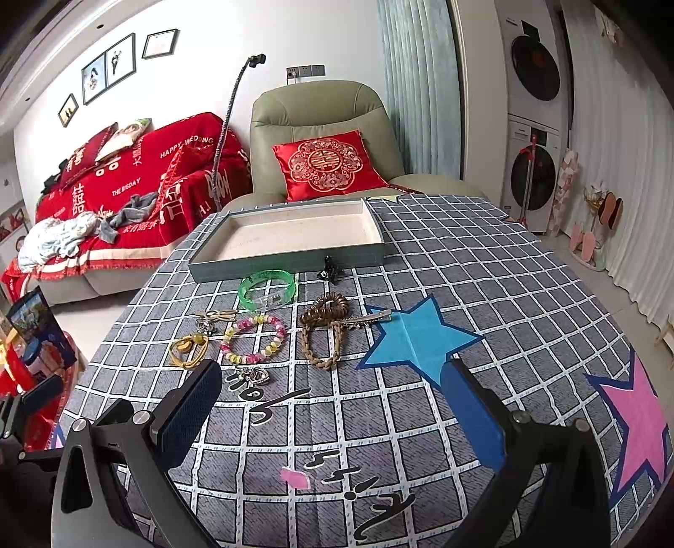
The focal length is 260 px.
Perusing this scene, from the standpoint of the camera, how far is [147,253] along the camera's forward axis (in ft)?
3.21

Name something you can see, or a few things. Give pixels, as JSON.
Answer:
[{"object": "beaded bracelet", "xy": [254, 339]}]

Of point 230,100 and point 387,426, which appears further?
point 230,100

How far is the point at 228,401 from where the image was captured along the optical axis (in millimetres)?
204

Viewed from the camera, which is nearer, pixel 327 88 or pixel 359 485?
pixel 359 485

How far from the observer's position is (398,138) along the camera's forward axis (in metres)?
1.36

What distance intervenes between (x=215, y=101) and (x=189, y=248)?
5.162ft

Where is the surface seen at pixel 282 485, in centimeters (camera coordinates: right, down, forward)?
(-3.4, 14.0, 14.2)

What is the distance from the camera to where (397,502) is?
12.4cm

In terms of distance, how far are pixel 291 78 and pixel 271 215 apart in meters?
1.49

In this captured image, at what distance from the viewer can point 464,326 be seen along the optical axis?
250 mm

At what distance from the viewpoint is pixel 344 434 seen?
0.17 m

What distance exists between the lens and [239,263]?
0.34 meters

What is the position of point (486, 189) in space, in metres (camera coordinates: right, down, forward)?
(0.789, -0.494, 1.070)

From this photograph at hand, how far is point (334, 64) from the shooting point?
1275 millimetres

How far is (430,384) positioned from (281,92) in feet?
4.69

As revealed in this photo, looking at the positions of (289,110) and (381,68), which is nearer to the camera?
(289,110)

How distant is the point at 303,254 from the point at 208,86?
1.83 metres
